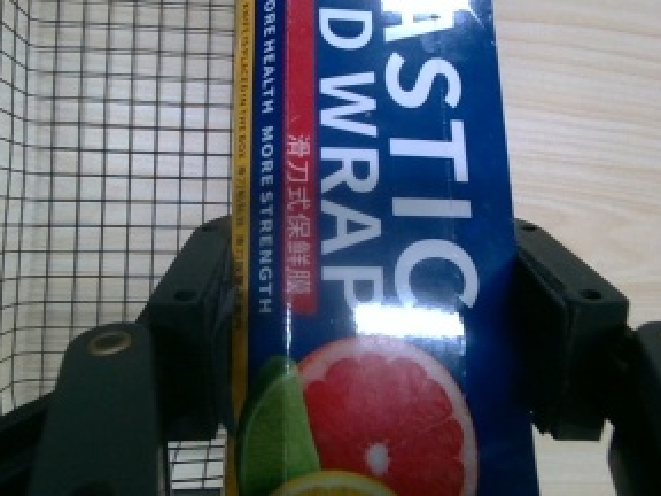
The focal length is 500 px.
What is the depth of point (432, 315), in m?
0.08
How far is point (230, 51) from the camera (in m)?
0.26
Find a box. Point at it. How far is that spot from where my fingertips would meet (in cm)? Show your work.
Where the fingertips would meet: at (357, 253), depth ≈ 11.4 cm
Box: at (384, 412), depth ≈ 7.7 cm
Forward = object depth − fingertip depth = 7.7 − 11.4 = -3.7 cm
Right of the fingertips ≈ 0.1 cm
Down from the fingertips ≈ 2.2 cm
Distance = √(forward² + right² + down²) = √((-3.7)² + 0.1² + 2.2²) = 4.3 cm
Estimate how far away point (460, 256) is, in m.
0.09
